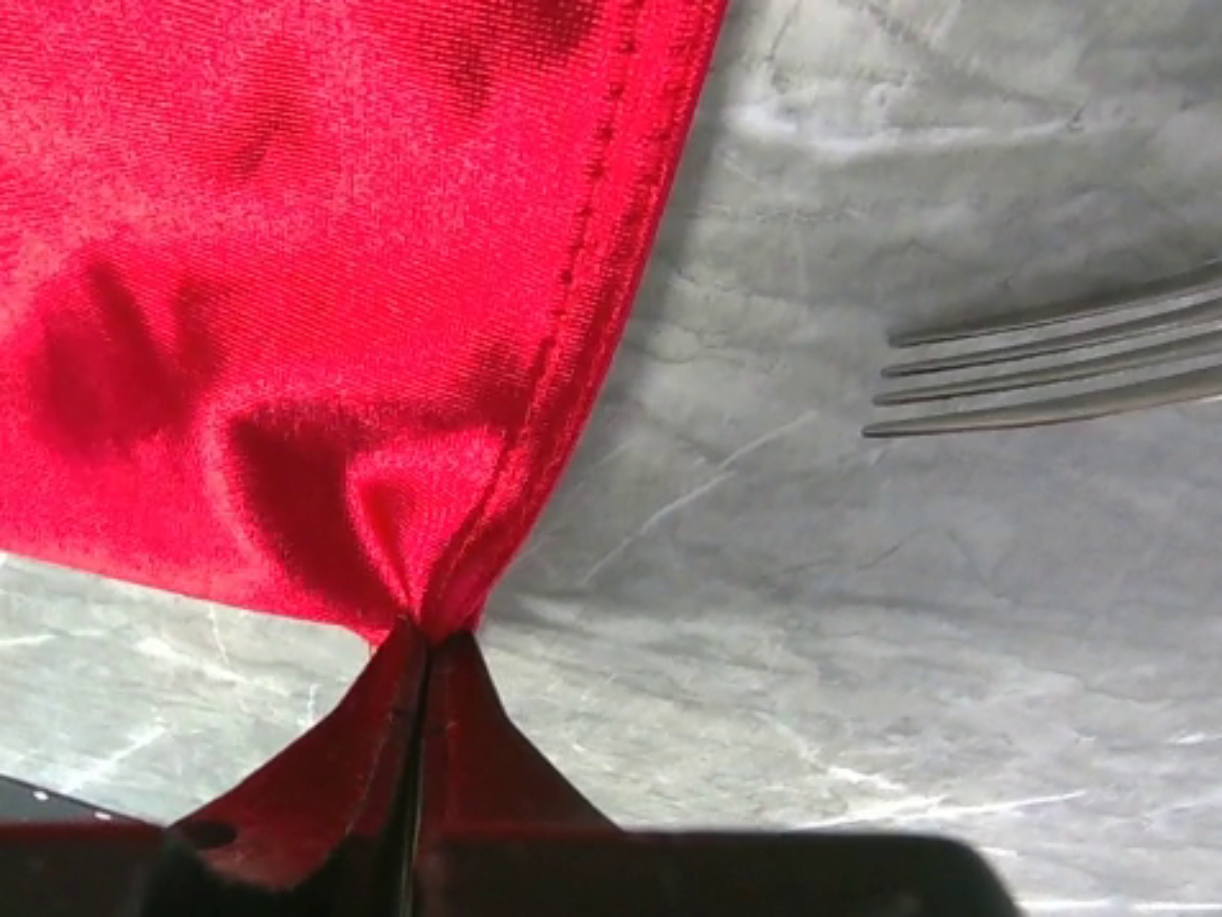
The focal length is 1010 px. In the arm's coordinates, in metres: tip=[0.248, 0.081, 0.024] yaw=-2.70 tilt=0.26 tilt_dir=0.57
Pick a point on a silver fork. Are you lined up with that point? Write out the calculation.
Silver fork: at (1207, 313)
Where the gripper would land: (458, 573)
Error right in the picture: about 0.072 m
Error up in the picture: about 0.069 m
Picture right, in the arm's axes = (cos(yaw), sin(yaw)) = (cos(-2.70), sin(-2.70)) = (-0.904, -0.427)
Picture up, in the arm's axes = (-sin(yaw), cos(yaw)) = (0.427, -0.904)
Move = error right * picture right + error up * picture up = 0.072 * (-0.904, -0.427) + 0.069 * (0.427, -0.904) = (-0.036, -0.093) m
Goal = tip + move = (0.248, 0.081) + (-0.036, -0.093) = (0.212, -0.012) m
Distance to move = sqrt((-0.036)^2 + (-0.093)^2) = 0.100 m
Lined up (within 0.02 m)? 0.100 >= 0.02, so no
